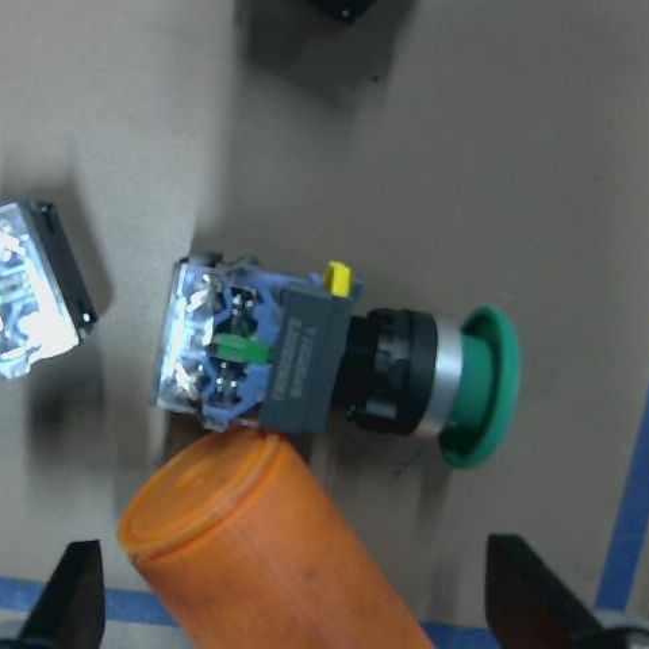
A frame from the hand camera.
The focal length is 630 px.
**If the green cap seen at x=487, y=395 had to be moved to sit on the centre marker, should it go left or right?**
left

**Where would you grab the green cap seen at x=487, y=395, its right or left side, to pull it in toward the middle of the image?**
left

